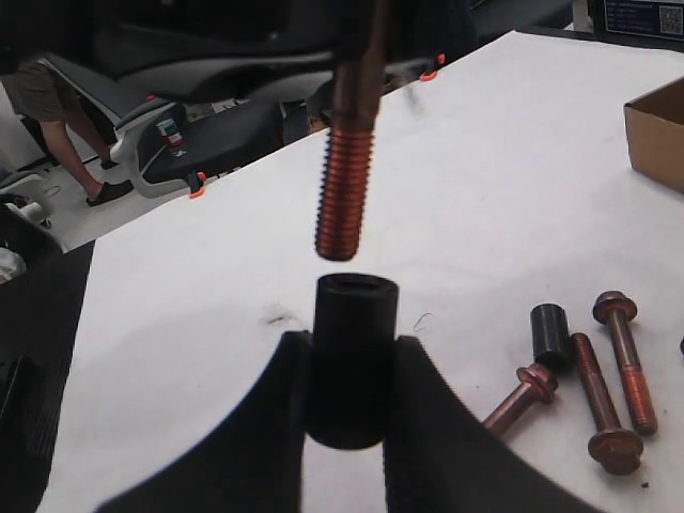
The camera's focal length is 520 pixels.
Which one's nearer, the point at (53, 445) or the bolt at (344, 182)?
the bolt at (344, 182)
Measure how much further back the point at (102, 208) is relative to the point at (464, 233). Report lengths in centimetres. No need to be exact.
approximately 294 cm
Based on this photo, what's the distance between the point at (53, 445) and the bolt at (344, 182) (centimetres)? No need to be exact.
approximately 36 cm
